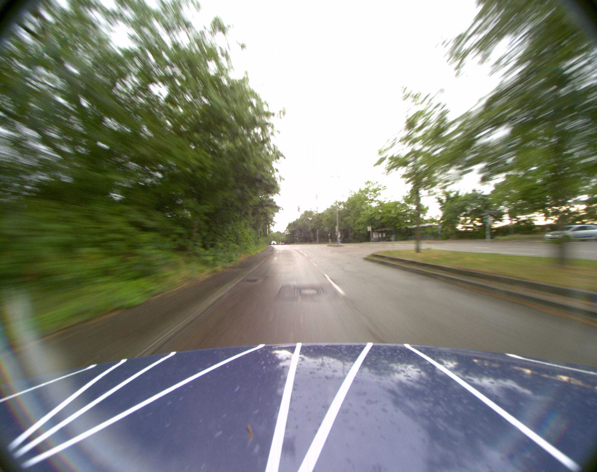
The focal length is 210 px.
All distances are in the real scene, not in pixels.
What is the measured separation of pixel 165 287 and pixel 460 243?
32190 millimetres

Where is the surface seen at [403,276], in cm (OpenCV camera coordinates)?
(427, 159, 863)

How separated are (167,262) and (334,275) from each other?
22.3 feet

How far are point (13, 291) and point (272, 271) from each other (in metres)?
8.13

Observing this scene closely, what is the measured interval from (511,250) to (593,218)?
20747 millimetres

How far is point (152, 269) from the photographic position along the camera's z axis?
225 inches

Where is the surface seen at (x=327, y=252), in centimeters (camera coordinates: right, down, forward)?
(334, 170, 2487)

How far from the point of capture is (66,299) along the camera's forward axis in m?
4.07

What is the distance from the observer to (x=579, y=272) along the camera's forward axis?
247 inches

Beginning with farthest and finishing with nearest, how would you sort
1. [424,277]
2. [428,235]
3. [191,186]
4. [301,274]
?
[428,235] > [301,274] > [191,186] > [424,277]

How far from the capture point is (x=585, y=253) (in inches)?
499

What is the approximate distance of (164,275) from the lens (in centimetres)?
665

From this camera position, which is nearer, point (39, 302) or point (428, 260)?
point (39, 302)

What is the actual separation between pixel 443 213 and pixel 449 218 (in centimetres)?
299

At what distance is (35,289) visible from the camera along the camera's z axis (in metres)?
3.86

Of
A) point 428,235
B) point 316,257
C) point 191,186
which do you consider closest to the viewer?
point 191,186

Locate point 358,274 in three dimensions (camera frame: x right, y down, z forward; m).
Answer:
(2.81, 1.69, 9.96)

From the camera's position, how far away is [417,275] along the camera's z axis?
8129mm

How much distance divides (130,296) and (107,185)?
109 inches

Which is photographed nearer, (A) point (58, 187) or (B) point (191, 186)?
(A) point (58, 187)

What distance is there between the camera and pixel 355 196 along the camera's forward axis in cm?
5306

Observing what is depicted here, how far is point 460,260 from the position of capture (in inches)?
407

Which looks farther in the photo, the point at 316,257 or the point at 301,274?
the point at 316,257
